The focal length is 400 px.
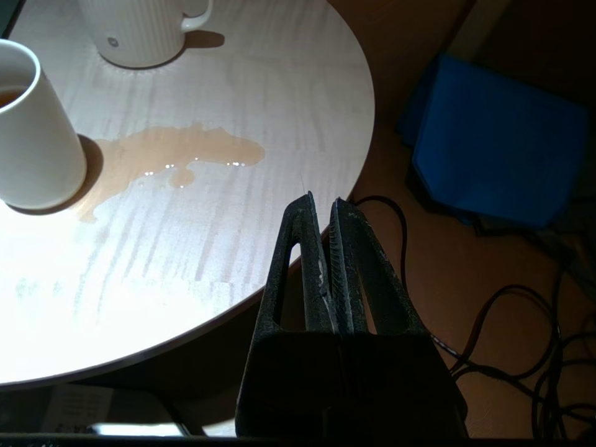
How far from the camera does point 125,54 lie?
38.0 centimetres

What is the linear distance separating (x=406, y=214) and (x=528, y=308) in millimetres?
239

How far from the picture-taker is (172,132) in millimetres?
358

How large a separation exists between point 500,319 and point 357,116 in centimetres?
41.8

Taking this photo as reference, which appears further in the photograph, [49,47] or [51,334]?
[49,47]

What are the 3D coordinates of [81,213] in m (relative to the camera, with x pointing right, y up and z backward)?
(-0.169, 0.008, -0.306)

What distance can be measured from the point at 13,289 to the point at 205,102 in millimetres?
224

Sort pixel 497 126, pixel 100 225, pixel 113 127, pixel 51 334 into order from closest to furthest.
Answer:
1. pixel 51 334
2. pixel 100 225
3. pixel 113 127
4. pixel 497 126

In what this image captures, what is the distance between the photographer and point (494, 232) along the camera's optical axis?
68.0cm

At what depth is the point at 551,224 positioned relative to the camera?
677 mm

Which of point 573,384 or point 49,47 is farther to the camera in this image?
point 573,384

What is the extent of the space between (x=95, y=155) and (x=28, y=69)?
90 millimetres

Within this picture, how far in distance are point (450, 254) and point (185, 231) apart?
0.49m

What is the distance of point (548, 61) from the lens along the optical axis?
0.69 meters

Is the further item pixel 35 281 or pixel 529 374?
pixel 529 374

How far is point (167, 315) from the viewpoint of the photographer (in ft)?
0.89

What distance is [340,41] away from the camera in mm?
444

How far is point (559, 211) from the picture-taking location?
65.9cm

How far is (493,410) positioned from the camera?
1.782 ft

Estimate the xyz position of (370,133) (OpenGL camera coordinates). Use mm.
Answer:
(67, 84, -371)

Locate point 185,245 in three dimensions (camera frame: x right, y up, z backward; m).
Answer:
(-0.086, -0.017, -0.301)

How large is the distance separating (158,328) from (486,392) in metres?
0.49

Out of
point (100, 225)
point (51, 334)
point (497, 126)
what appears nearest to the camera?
point (51, 334)
